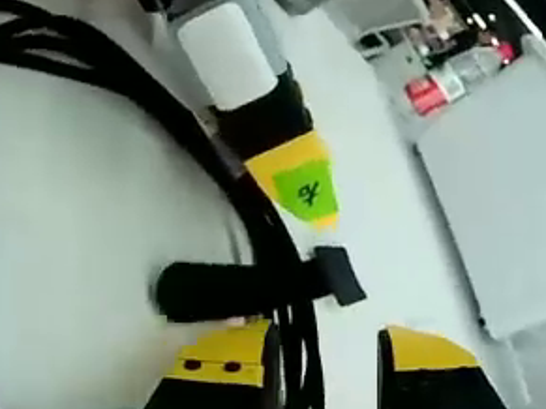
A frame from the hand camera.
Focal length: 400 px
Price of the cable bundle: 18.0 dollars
**Would the point at (385, 124) be more than 400 mm from the camera in this shot? Reply YES or NO.**
YES

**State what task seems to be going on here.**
A gripper seems to be reaching toward a bundle of cables and a black item, perhaps to handle or tidy them.

**How far into the scene is the spot at pixel (254, 286), counting from the camera? Use a full sentence.**
The range from the camera to the spot at pixel (254, 286) is 141 mm.

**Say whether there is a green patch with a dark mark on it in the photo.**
Yes, there is.

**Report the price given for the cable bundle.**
The cable bundle's price is 18.0 dollars.

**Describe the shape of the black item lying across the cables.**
Roughly T-shaped, like a hammer

